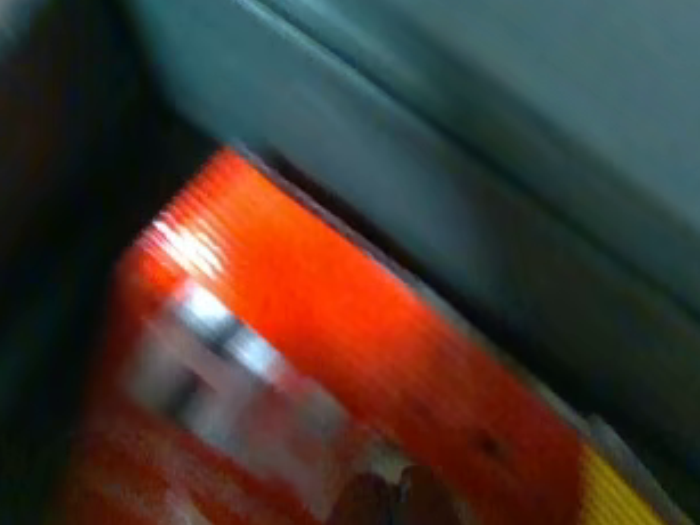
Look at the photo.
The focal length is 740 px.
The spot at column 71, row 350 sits 15.0 cm from the camera.
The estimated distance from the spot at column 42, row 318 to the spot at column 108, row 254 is 1.8 cm.
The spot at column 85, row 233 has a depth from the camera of 15.3 cm.
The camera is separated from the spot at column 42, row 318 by 15.1 cm.
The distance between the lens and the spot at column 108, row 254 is 15.2 cm.
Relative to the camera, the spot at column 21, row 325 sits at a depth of 15.1 cm.
